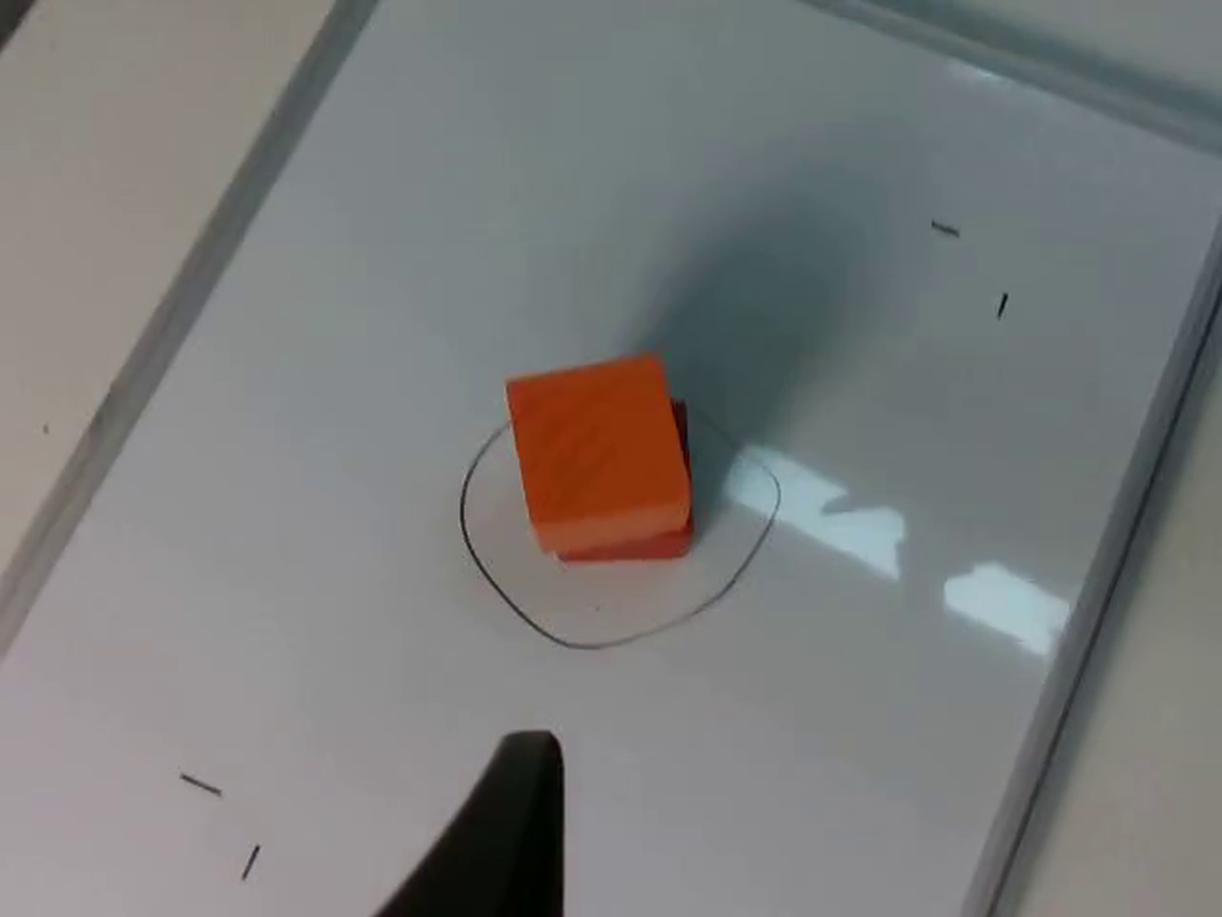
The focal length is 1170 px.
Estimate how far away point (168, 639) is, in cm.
44.9
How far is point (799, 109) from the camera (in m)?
0.498
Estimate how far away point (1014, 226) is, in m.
0.481
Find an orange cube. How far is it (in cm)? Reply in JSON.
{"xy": [596, 434], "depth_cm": 35.5}
